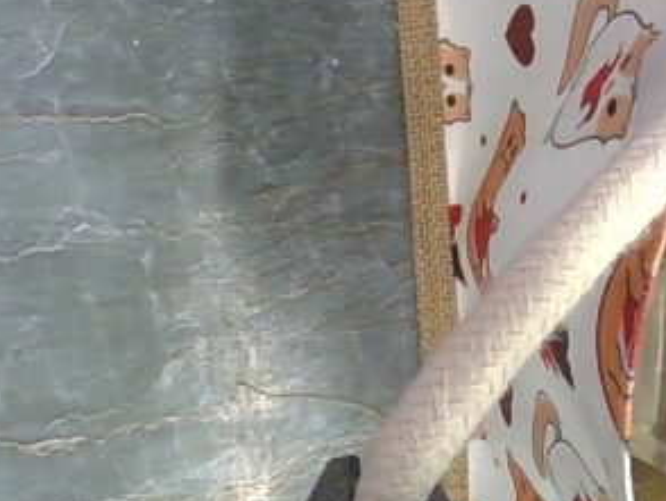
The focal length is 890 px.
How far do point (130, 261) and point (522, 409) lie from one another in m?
0.121

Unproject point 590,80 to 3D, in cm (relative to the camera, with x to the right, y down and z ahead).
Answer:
(5.8, -3.8, 20.2)

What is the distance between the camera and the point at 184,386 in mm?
273

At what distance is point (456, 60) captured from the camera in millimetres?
272

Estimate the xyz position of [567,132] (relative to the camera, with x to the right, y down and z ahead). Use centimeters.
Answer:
(5.5, -2.7, 20.9)

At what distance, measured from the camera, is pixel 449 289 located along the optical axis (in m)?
0.288

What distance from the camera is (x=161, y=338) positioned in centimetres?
26.9

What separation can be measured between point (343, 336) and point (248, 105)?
0.078 meters

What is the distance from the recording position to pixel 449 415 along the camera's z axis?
0.106m

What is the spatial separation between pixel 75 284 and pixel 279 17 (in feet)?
0.318

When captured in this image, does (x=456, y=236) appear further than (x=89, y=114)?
Yes

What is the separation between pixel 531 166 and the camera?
22.7cm

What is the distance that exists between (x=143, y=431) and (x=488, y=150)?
13.3cm

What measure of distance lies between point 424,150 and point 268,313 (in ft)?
0.234

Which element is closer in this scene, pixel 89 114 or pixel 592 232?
pixel 592 232

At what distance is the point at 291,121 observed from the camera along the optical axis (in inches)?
10.77

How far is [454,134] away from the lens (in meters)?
0.279

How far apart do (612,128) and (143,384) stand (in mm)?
157

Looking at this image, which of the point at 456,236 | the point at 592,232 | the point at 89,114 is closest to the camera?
the point at 592,232

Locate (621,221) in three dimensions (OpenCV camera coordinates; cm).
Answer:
(3.7, -0.4, 11.4)

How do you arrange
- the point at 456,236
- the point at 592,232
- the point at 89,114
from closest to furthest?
the point at 592,232 < the point at 89,114 < the point at 456,236

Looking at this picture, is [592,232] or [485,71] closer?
[592,232]

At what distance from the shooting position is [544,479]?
209 millimetres
